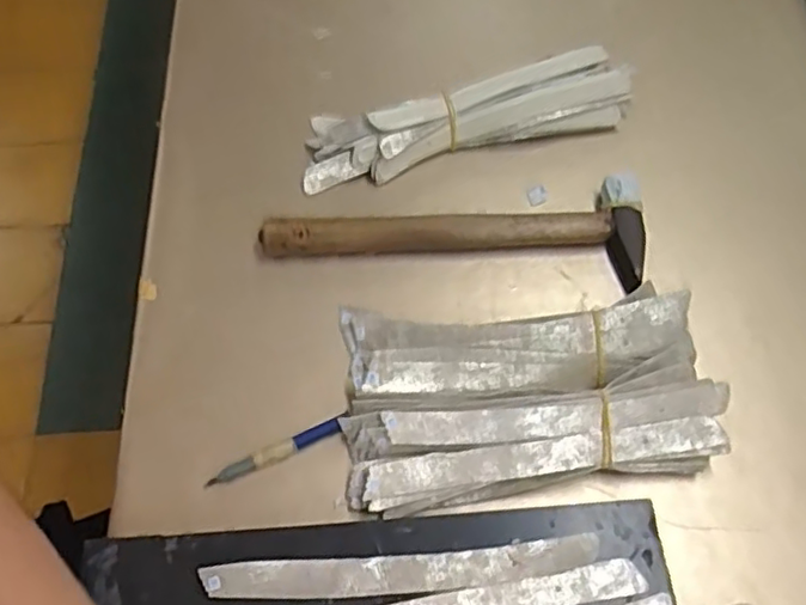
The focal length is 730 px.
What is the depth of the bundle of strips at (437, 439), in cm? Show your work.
Edges: (345, 488), (729, 397)
Real size ≈ 22.9 cm
Apparent size = √((729 − 345)² + (488 − 397)²) = 395 px
Distance from the camera = focal length × real size ÷ apparent size = 730 × 22.9 ÷ 395 = 42.3 cm
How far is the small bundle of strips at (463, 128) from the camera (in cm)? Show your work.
Edges: (310, 157), (629, 78)
Real size ≈ 23.9 cm
Apparent size = √((629 − 310)² + (157 − 78)²) = 329 px
Distance from the camera = focal length × real size ÷ apparent size = 730 × 23.9 ÷ 329 = 53.0 cm
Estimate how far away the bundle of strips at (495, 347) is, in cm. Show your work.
Edges: (347, 352), (684, 334)
Real size ≈ 20.6 cm
Apparent size = √((684 − 347)² + (352 − 334)²) = 337 px
Distance from the camera = focal length × real size ÷ apparent size = 730 × 20.6 ÷ 337 = 44.6 cm
